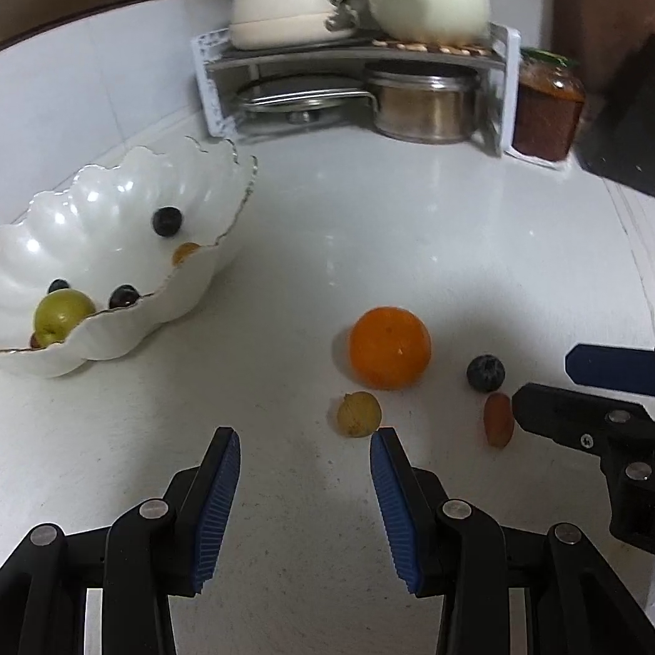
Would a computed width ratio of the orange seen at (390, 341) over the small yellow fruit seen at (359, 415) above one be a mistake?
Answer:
no
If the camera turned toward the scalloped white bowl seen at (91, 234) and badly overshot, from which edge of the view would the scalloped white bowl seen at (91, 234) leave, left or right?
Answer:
right
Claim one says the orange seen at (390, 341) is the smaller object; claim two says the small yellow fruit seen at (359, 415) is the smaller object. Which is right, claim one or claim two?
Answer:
claim two
